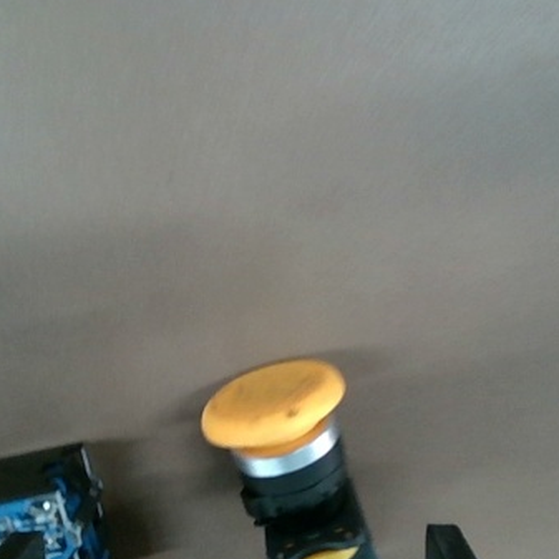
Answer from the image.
* **the yellow button @ (272, 403) width estimate:** 3.9 cm.
* **the yellow button @ (272, 403) depth:** 16.7 cm.
